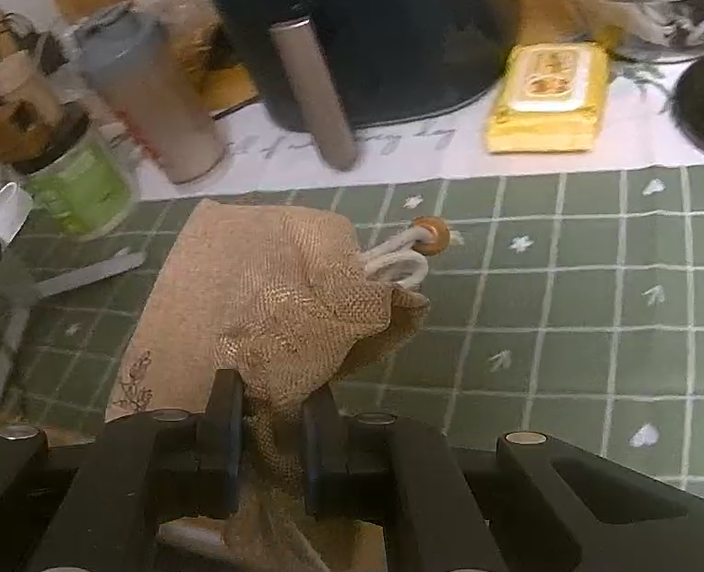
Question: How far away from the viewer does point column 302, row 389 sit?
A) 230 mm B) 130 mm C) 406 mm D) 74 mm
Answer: B

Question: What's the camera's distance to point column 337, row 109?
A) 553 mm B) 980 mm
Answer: A

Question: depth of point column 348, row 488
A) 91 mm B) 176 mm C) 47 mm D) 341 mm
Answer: A

